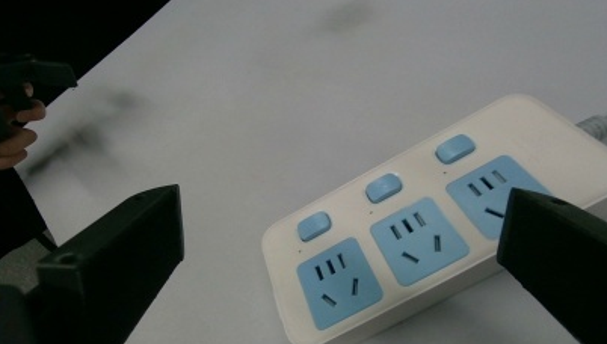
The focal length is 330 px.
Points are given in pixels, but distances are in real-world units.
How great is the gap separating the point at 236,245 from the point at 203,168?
0.09 metres

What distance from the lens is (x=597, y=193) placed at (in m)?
0.13

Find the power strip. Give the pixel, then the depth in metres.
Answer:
(431, 222), 0.151 metres

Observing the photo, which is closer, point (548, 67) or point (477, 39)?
point (548, 67)

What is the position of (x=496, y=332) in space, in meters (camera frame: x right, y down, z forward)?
(0.085, 0.071, 0.143)

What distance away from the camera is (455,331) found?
0.15 m

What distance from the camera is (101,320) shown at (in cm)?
6.3

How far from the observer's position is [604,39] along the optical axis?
19.7 cm

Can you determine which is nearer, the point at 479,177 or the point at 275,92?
the point at 479,177

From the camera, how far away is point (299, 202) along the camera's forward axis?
22.6 cm

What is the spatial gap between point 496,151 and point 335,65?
0.562 ft

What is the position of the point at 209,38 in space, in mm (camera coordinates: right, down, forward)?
(-125, -177, 433)

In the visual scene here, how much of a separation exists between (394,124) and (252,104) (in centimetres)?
14.1

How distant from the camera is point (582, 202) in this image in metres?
0.13

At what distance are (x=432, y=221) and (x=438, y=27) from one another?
0.610 feet

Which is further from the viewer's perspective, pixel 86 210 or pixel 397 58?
pixel 86 210

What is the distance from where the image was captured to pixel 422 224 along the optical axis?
0.15m

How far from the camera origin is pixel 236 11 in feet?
1.46
